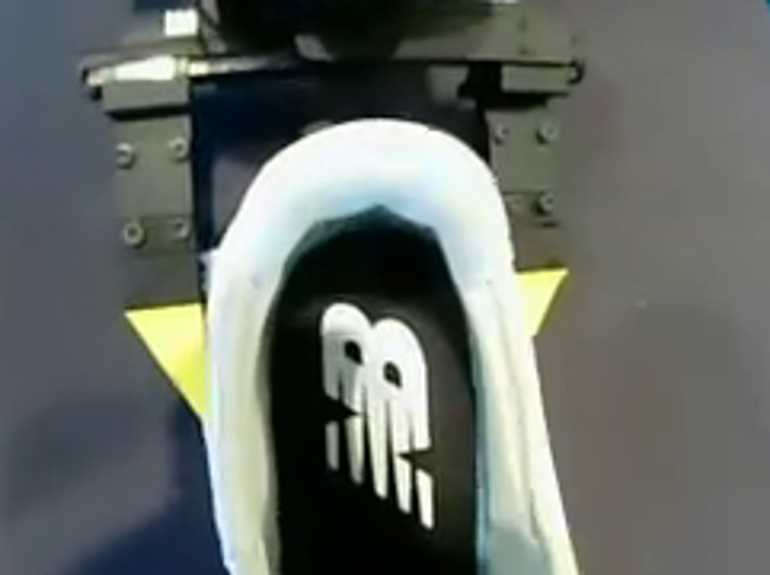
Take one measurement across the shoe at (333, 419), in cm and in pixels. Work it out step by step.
True span ≈ 7.1 cm
Edges: (209, 445), (538, 377)
Span in pixels = √((538 − 209)² + (445 − 377)²) = 336 px
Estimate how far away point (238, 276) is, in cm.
12.8
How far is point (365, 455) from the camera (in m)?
0.18
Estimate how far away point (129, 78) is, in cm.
14.5
